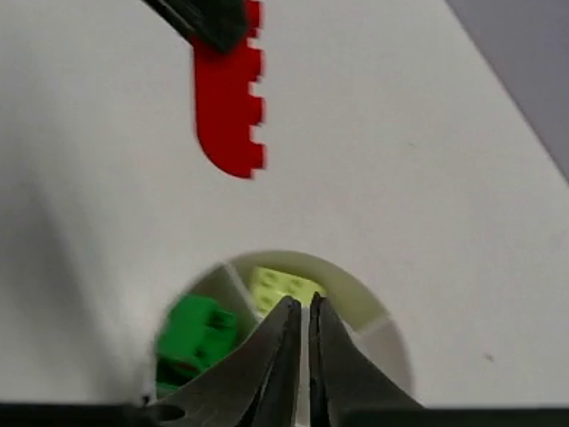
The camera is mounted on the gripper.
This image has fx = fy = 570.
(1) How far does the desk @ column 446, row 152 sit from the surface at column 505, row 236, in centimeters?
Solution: 10.0 centimetres
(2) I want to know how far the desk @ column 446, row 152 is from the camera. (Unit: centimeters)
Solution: 55.2 centimetres
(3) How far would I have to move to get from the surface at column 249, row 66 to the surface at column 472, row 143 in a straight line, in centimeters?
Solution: 42.7 centimetres
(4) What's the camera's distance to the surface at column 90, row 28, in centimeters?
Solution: 48.2 centimetres
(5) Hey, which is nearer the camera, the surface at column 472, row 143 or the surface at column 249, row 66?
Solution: the surface at column 249, row 66
